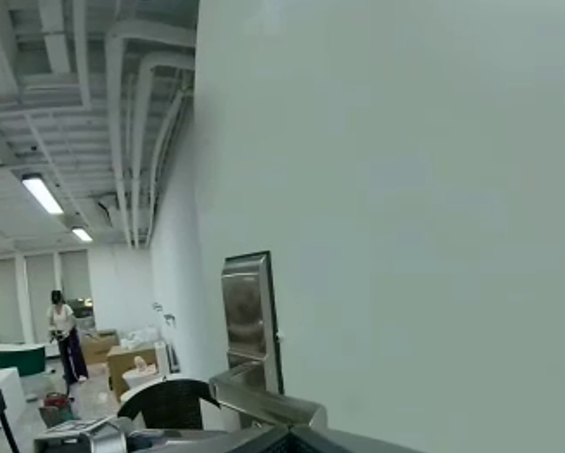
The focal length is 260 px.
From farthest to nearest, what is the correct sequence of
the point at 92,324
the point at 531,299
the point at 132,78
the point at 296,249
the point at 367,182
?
1. the point at 92,324
2. the point at 132,78
3. the point at 296,249
4. the point at 367,182
5. the point at 531,299

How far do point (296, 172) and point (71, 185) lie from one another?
11.892 ft

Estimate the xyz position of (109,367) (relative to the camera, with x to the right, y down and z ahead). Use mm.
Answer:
(-2218, 1644, 2594)

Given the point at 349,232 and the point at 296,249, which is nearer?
the point at 349,232

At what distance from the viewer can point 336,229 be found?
20.2 centimetres

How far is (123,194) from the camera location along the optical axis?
286.6 centimetres

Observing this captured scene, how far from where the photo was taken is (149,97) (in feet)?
5.10

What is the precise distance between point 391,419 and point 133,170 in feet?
9.42

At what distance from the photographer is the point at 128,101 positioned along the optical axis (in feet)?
5.15

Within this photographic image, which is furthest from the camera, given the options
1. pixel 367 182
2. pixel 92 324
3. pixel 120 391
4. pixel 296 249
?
pixel 92 324

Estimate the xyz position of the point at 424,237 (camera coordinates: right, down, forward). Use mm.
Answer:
(90, 4, 154)

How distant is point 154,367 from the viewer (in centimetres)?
275.8

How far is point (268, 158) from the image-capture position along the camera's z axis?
0.26 metres

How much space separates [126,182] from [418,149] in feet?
10.48

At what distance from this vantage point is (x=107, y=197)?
11.368 feet

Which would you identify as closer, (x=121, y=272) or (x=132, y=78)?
(x=132, y=78)

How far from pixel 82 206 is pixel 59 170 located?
1070 mm

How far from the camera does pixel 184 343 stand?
2327mm

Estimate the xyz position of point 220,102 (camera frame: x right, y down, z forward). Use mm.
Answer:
(-78, -160, 331)

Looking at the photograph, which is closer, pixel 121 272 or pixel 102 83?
pixel 102 83

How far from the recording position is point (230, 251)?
0.961 ft

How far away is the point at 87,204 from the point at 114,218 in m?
0.56

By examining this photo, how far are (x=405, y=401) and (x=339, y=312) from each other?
0.08 meters
